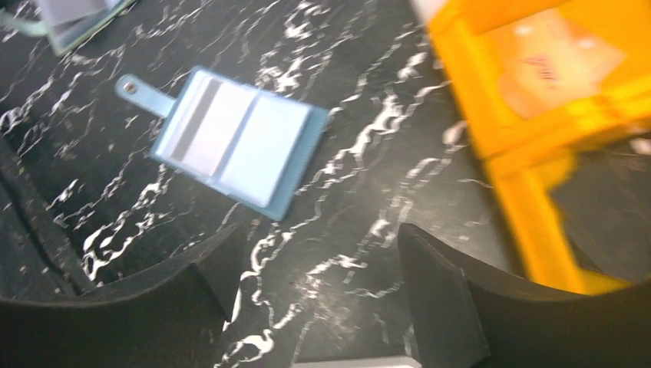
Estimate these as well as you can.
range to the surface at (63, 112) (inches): 14.7
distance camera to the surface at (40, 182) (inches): 14.3
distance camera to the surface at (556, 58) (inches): 10.4
